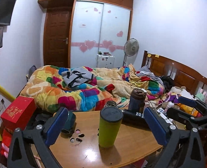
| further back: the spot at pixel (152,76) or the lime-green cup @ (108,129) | The spot at pixel (152,76). |
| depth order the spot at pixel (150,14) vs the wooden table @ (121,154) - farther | The spot at pixel (150,14). |
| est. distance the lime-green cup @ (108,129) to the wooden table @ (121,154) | 6 inches. |
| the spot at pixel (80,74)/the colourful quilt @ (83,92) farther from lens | The spot at pixel (80,74). |
